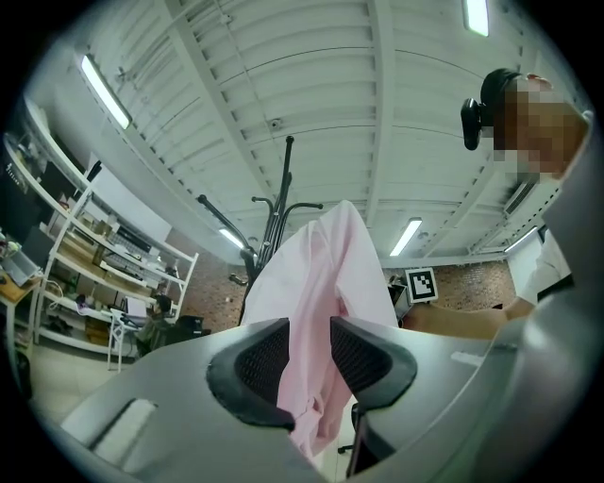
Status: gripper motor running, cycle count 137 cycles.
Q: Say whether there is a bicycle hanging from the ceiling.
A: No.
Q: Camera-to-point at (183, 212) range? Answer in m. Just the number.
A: 2.38
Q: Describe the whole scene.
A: A wide fisheye view from a gripper looks up into an indoor workspace with a white beamed ceiling and strip lights. Pink fabric rises between the dark gripper pads, with a black stand behind it and cluttered white shelving on the left. A person with a blurred face is at the right, and someone else sits near the shelves.
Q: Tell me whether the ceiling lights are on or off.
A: They are on.
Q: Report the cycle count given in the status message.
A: 137 cycles
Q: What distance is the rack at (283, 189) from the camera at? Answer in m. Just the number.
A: 0.40
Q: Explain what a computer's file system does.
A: It organizes how files are stored, named and found on a storage device.
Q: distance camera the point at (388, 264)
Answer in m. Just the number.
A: 3.05
